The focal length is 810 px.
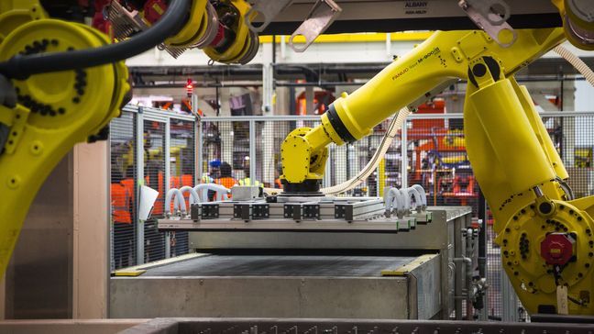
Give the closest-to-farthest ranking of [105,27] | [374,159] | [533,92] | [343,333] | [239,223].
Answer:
[105,27]
[343,333]
[239,223]
[374,159]
[533,92]

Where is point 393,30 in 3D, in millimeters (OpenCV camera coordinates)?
(460, -647, 3865)

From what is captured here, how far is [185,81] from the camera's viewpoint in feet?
47.5

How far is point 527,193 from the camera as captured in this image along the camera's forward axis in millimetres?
4512

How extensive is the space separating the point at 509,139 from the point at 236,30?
1672 millimetres

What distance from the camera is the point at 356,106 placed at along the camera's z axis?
504cm

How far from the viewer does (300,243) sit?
5.69 m

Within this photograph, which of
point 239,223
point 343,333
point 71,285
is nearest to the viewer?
point 343,333

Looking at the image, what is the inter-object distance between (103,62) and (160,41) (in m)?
0.17

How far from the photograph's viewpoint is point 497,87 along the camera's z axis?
4.44m

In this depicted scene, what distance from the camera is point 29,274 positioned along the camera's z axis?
12.0ft

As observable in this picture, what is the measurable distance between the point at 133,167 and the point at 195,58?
644 cm

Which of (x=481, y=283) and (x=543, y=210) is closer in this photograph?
(x=543, y=210)

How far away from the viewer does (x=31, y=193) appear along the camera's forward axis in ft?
6.01

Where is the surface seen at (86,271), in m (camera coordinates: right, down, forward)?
(-1.01, 0.50, 3.91)

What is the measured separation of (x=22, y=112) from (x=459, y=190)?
701cm

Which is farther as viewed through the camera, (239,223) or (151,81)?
(151,81)

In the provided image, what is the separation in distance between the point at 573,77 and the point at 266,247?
827cm

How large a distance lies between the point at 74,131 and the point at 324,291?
105 inches

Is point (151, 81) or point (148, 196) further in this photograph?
point (151, 81)

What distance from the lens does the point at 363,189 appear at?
313 inches

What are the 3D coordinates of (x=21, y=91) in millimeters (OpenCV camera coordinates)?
(-614, -169, 1812)

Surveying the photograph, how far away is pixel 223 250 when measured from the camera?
5.81 m
